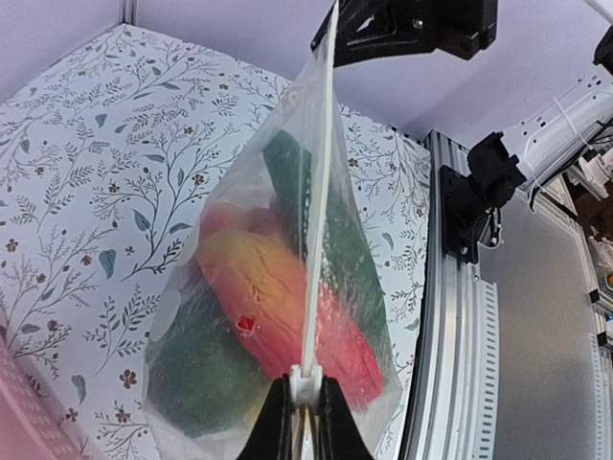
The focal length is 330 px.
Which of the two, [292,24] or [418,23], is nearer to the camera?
[418,23]

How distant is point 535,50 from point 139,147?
0.696m

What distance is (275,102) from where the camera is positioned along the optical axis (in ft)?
1.709

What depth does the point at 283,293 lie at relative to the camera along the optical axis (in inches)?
5.30

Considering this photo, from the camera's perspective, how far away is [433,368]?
1.138ft

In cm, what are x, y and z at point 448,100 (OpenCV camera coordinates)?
(29.4, -25.4, 58.5)

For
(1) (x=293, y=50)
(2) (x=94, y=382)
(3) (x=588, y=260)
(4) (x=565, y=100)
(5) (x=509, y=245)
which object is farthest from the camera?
(3) (x=588, y=260)

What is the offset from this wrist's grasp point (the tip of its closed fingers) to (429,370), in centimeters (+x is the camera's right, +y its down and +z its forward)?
(15.0, 12.1, 25.1)

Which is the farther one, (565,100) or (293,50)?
(293,50)

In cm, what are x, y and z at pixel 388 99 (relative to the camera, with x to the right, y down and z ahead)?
(17.3, -25.8, 62.0)

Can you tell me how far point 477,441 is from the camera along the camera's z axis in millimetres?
306

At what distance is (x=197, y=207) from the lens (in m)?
0.367

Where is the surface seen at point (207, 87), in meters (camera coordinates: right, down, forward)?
(-0.158, -0.227, 0.490)

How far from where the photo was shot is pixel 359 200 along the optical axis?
455 millimetres

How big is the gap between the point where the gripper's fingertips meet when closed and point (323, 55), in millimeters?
140

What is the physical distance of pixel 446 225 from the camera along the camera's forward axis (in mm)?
473

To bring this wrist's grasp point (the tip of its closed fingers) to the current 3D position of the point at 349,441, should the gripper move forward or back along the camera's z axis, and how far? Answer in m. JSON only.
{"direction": "back", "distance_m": 0.033}

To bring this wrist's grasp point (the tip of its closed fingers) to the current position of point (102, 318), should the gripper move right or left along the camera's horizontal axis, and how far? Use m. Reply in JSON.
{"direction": "left", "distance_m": 0.194}

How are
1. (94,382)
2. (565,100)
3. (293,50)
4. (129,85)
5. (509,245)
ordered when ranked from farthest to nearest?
1. (293,50)
2. (509,245)
3. (129,85)
4. (565,100)
5. (94,382)

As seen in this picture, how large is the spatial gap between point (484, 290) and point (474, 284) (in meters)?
0.021

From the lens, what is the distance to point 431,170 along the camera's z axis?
22.16 inches

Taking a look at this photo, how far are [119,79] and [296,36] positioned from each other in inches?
13.14

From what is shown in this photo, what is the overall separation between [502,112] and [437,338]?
49.3 cm

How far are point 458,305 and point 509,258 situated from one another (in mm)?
186

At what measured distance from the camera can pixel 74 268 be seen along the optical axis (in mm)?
279

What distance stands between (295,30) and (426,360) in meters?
0.591
